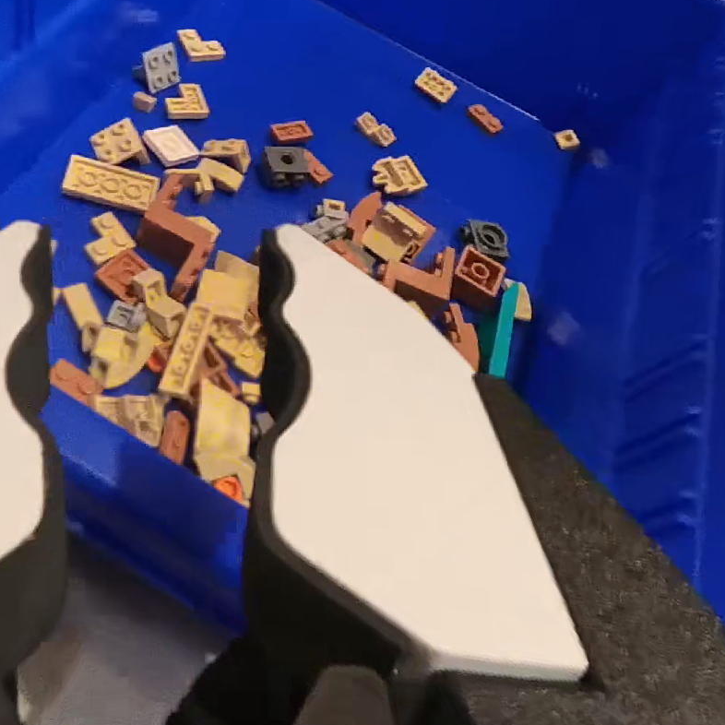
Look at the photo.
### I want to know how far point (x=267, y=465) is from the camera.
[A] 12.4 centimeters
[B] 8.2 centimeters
B

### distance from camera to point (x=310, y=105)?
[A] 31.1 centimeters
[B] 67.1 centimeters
A

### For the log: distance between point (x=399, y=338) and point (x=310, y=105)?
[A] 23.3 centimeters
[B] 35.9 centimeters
A

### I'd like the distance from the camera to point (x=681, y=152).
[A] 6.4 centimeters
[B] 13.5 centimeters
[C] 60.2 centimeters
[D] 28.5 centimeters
D

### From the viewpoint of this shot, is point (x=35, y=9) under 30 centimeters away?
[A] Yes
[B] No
A

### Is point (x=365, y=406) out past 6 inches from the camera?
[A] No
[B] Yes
A

